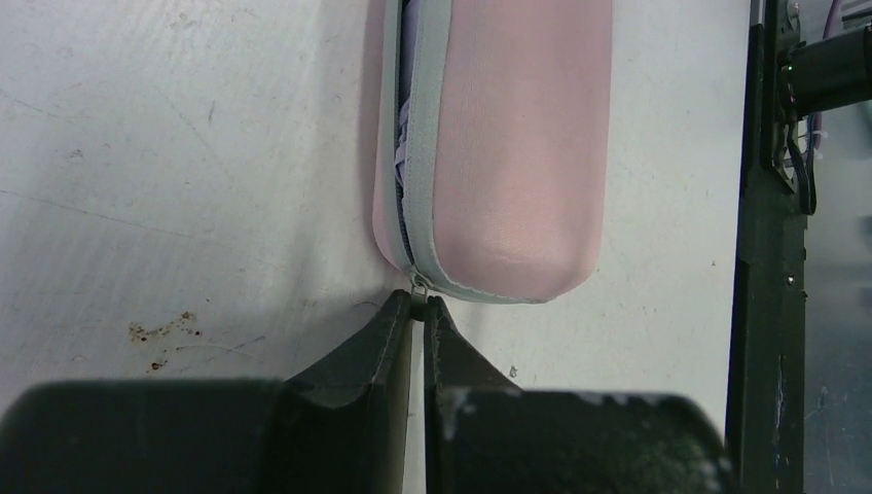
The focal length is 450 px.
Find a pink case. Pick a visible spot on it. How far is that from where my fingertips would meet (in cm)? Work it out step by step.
Where the fingertips would meet: at (418, 303), depth: about 14.9 cm
Pink case: at (488, 215), depth: about 11.8 cm
Forward = object depth - fingertip depth = 11.8 - 14.9 = -3.1 cm
Right of the fingertips: about 2.0 cm
Down from the fingertips: about -2.7 cm
Total distance = sqrt(forward^2 + right^2 + down^2) = sqrt((-3.1)^2 + 2.0^2 + (-2.7)^2) = 4.6 cm
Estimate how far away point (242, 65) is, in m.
0.13
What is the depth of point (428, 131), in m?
0.11
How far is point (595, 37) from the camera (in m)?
0.14
